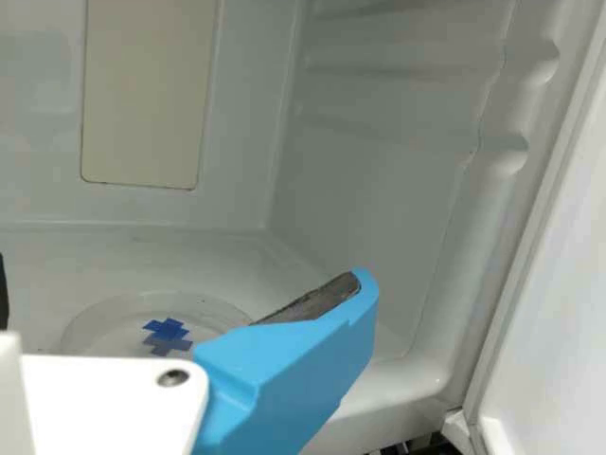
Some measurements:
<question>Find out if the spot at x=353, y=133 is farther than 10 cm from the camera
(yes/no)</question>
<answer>yes</answer>
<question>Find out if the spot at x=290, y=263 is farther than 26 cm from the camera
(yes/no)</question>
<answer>yes</answer>
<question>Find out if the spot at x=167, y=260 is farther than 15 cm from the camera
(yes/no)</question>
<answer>yes</answer>
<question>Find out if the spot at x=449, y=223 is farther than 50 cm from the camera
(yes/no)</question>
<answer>no</answer>
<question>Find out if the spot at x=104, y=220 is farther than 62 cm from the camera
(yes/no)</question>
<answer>no</answer>
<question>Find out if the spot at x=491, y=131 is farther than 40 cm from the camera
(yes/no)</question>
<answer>no</answer>
